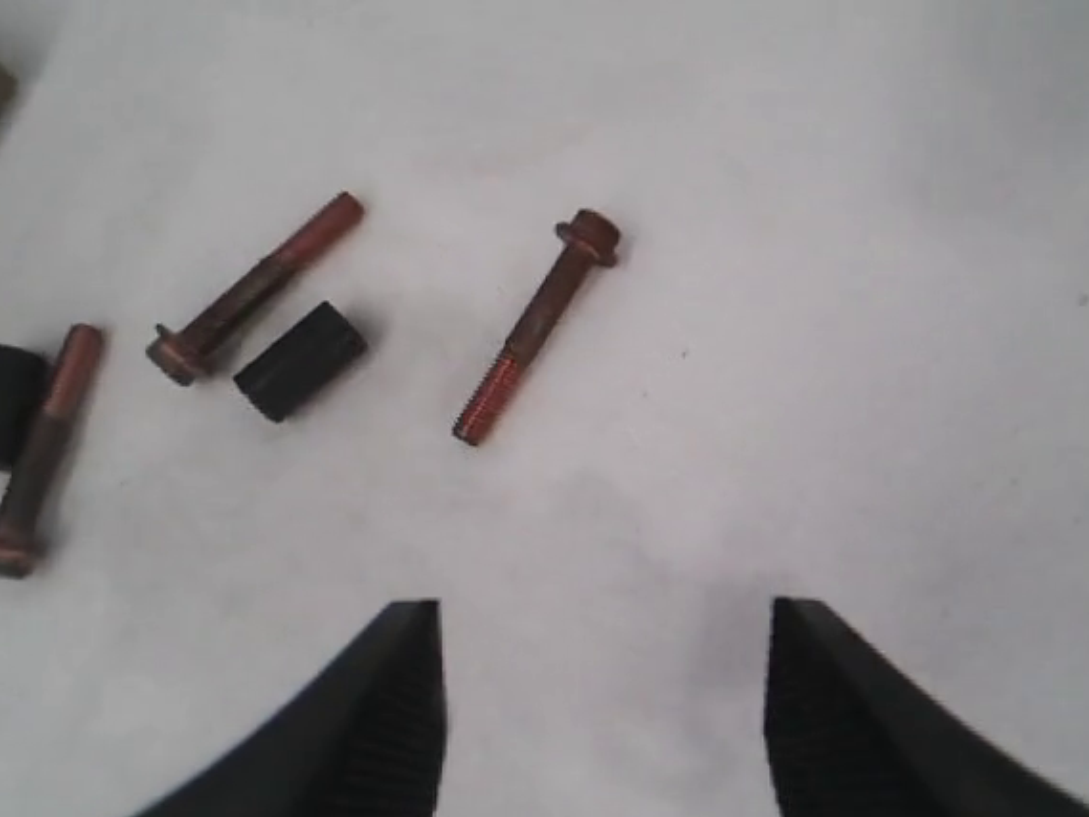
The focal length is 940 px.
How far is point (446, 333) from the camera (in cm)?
26.5
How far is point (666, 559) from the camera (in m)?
0.24
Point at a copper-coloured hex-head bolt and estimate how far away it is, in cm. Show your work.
Position in the image: (182, 353)
Endpoints: (158, 367), (360, 221)
Size in pixels = √((360 − 158)² + (367 − 221)²) = 249 px
True size ≈ 6.9 cm
Depth = focal length × true size ÷ size in pixels = 940 × 6.9 ÷ 249 = 26.0 cm
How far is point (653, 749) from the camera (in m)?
0.23
